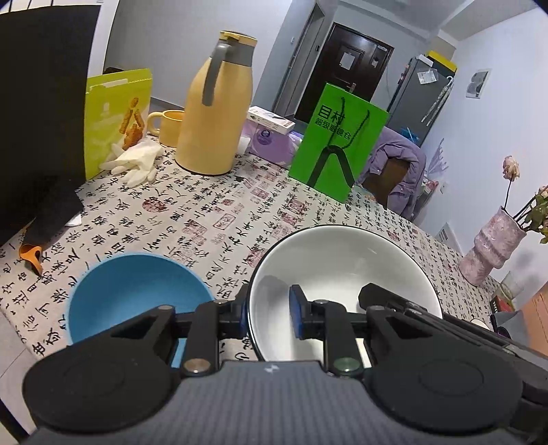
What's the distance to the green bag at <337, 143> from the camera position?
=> 613 mm
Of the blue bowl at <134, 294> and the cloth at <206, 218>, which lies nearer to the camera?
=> the blue bowl
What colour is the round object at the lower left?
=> Blue
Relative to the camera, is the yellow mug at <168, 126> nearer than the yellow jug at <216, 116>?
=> no
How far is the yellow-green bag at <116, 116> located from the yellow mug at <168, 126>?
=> 179 mm
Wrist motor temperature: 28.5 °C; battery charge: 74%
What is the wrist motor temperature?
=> 28.5 °C
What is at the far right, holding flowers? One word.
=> Vase
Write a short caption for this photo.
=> A black gripper reaches over a speckled countertop with household items on it.
